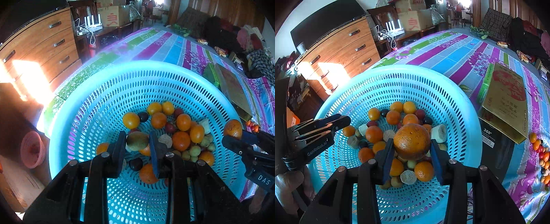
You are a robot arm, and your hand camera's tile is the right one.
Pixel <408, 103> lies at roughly 28 centimetres from the camera.
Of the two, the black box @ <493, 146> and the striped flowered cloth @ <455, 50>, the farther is the striped flowered cloth.
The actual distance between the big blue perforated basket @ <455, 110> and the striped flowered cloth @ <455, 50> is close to 49 centimetres.
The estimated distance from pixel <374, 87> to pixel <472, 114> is 25 centimetres.
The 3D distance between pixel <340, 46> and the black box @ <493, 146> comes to 114 centimetres.
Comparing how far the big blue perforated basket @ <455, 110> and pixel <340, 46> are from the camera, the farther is pixel <340, 46>.
